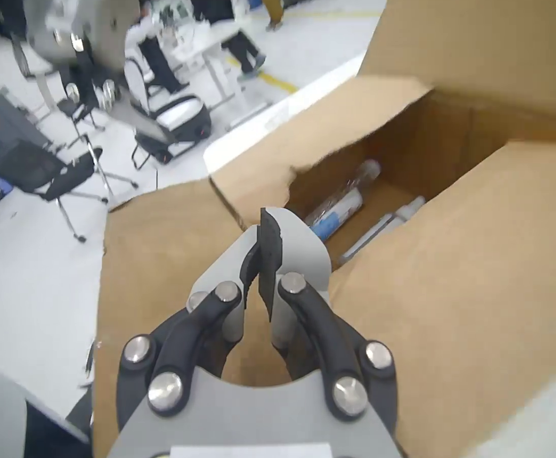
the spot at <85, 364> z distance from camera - 1.128 m.
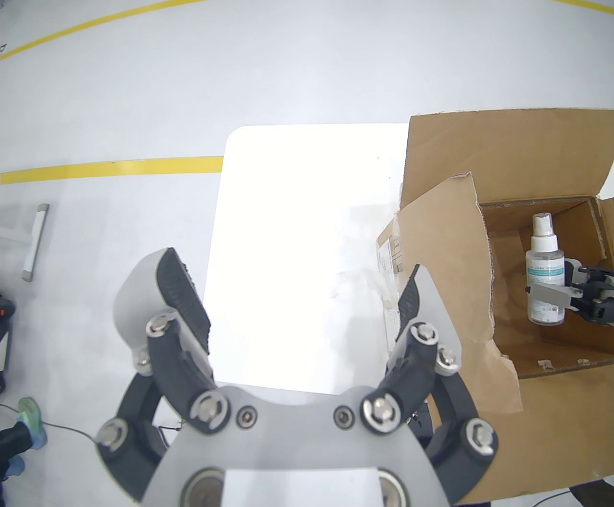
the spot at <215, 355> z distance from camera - 0.470 m.
